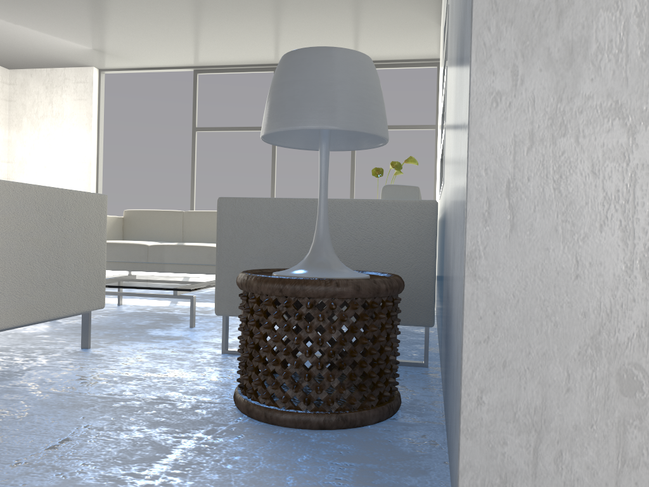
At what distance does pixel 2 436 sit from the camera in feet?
4.01

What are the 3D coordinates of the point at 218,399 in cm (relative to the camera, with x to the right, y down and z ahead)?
(-29, 43, 154)

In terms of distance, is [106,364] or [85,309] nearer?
[106,364]

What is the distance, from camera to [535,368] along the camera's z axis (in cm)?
82

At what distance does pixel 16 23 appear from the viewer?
560cm

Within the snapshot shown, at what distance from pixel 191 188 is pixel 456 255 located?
244 inches

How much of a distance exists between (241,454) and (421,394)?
0.66 m

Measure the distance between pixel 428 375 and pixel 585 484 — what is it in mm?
1076

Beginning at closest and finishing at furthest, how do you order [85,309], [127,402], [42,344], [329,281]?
[329,281] < [127,402] < [85,309] < [42,344]

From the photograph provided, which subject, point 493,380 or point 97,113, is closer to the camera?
point 493,380

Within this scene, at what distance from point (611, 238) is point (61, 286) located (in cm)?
171

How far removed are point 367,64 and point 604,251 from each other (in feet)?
2.74

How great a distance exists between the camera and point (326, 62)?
4.53 ft

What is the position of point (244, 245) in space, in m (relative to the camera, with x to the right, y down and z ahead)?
(-0.29, 0.01, 2.06)

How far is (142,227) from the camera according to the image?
4.95 metres

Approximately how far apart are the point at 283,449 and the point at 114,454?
0.34 meters

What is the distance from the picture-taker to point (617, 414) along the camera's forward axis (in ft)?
2.63

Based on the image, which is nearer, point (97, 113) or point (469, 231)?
point (469, 231)

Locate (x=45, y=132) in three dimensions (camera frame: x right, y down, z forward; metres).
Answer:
(-3.53, -1.41, 7.12)

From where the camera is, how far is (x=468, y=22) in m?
0.92

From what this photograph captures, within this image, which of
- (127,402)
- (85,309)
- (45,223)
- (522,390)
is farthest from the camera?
(85,309)

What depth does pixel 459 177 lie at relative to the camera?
1.04 m

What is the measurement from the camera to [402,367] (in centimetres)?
198
